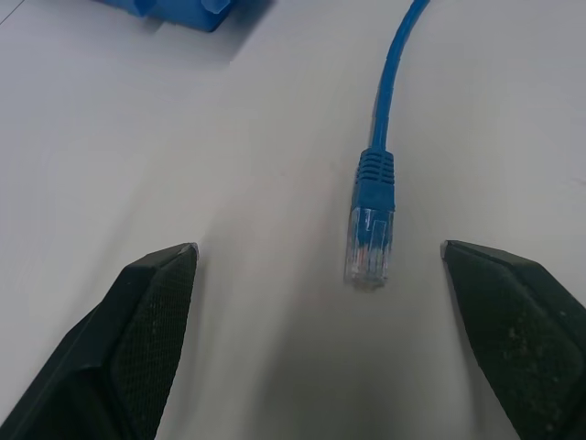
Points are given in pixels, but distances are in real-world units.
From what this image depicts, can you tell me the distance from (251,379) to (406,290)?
1.87 inches

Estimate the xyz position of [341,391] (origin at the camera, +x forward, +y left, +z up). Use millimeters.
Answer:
(90, -12, -43)

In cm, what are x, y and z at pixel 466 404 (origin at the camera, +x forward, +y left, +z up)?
(8.6, -4.2, -4.4)

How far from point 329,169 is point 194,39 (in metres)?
0.09

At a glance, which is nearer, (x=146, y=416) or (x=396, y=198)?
(x=146, y=416)

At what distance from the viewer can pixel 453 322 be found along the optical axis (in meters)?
0.10

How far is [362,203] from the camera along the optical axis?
10.1 cm

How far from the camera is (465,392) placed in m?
0.09

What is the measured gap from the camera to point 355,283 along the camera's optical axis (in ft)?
0.33

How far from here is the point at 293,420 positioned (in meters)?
0.09

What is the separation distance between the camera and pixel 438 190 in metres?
0.11

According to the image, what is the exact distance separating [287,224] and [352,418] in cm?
5.5

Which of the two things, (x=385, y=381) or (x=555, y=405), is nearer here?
(x=555, y=405)

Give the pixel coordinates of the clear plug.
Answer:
[369,243]

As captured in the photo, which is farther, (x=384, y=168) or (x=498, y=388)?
(x=384, y=168)

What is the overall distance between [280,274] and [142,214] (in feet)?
0.17

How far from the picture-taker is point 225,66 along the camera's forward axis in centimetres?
14.6

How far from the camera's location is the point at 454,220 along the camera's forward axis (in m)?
0.10
